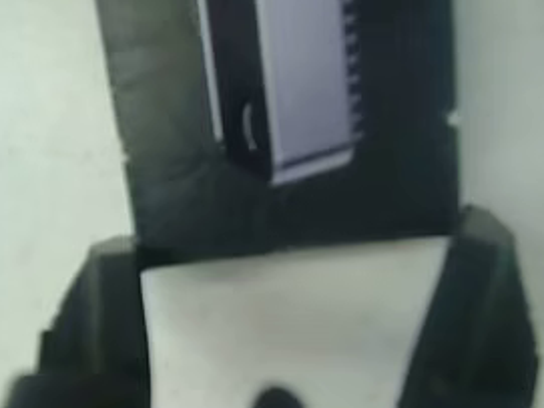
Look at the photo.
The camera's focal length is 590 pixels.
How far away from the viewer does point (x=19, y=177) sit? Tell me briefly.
Relative to the camera, point (x=19, y=177) sits at a depth of 12.8 centimeters.
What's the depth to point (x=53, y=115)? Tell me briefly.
Along the camera's viewing axis, point (x=53, y=115) is 12.7 centimeters out.
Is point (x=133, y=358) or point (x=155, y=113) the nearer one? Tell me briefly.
Of point (x=133, y=358) and point (x=155, y=113), nearest the camera position is point (x=133, y=358).
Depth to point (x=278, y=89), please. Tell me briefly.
The camera is separated from point (x=278, y=89) by 11.0 centimeters.
